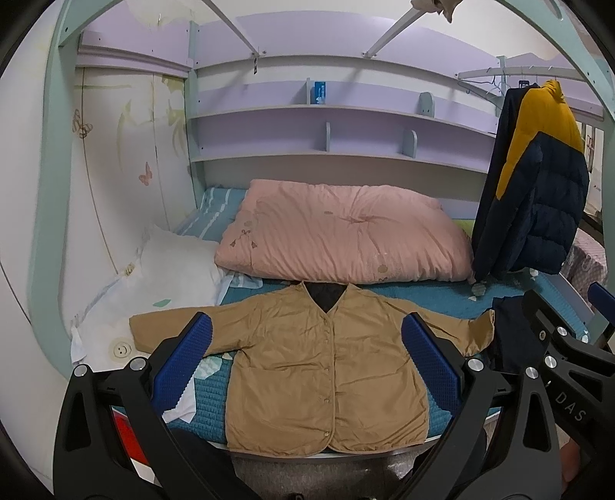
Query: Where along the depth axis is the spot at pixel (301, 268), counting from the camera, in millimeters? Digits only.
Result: 778
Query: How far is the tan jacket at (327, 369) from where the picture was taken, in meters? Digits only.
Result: 0.529
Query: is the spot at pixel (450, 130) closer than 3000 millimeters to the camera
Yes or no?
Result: Yes.
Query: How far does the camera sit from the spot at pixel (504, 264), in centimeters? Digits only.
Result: 59.9
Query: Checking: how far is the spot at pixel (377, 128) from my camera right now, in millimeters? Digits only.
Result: 1091
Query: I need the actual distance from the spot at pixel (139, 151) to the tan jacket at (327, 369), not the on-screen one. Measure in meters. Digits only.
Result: 0.990
